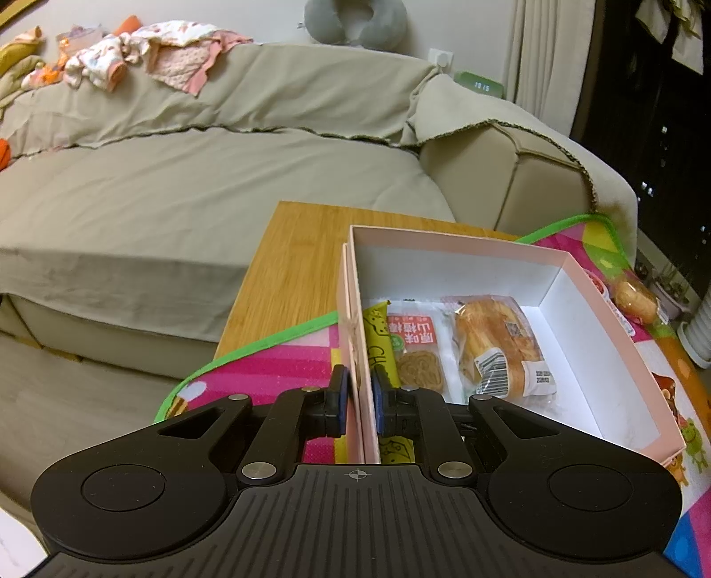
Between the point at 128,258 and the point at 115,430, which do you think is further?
the point at 115,430

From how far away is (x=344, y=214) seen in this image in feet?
1.266

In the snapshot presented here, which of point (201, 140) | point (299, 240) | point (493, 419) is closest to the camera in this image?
point (493, 419)

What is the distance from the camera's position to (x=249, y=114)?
824 millimetres

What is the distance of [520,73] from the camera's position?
0.681 m

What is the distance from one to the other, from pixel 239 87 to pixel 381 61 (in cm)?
41.2

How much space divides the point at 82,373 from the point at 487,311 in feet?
3.062

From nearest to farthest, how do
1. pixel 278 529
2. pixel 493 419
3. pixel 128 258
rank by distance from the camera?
1. pixel 278 529
2. pixel 493 419
3. pixel 128 258

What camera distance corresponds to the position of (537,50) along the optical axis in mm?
585

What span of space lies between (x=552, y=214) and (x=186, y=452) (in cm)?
48.5

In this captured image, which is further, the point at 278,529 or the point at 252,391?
the point at 252,391

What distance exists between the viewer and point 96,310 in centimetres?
49.2

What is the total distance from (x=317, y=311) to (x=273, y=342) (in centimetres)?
4.9

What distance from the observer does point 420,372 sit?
0.657ft

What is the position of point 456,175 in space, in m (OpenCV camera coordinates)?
(0.186, -0.220, 0.571)

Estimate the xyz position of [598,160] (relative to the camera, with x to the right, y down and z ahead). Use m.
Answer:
(0.403, -0.222, 0.410)

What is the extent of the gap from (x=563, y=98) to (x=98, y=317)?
114.4 centimetres

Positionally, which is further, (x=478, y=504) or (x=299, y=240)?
(x=299, y=240)

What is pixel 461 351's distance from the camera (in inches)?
8.22

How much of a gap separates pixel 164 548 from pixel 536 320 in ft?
0.927

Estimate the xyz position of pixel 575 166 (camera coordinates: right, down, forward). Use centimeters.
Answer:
(29.9, -17.4, 35.8)

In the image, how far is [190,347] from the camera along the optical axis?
1.796 feet

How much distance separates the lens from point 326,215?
0.378 meters
